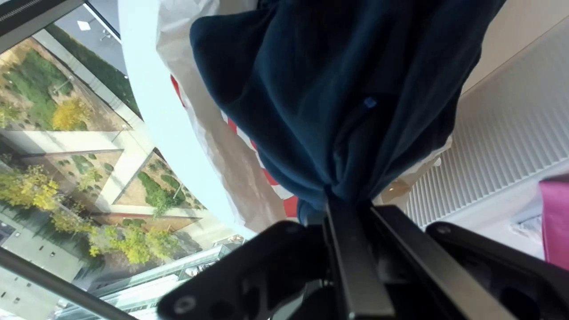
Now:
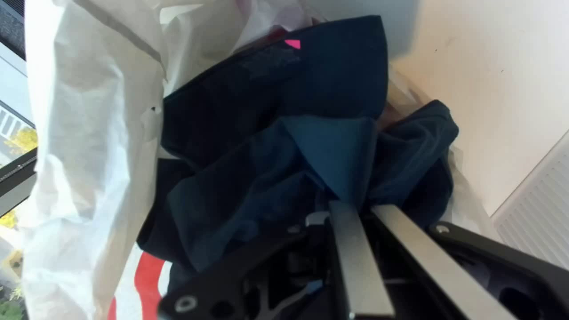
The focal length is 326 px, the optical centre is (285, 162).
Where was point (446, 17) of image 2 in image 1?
out of view
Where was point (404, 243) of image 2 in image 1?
on the gripper
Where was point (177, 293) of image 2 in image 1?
on the gripper
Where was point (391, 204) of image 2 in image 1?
on the gripper
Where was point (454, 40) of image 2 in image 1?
out of view
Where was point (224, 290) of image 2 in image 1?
on the gripper
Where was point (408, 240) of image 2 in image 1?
on the gripper
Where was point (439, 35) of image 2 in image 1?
out of view
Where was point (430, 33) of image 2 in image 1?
out of view
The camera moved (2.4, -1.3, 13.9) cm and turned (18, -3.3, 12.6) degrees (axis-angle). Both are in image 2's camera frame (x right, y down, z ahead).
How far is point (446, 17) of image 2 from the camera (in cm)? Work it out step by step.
In image 1: out of view, so can't triangulate
Depth by eye ~ 23.1 cm
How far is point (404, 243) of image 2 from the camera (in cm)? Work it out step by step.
In image 1: it moves with the camera, so can't triangulate
Depth by eye ~ 10.7 cm
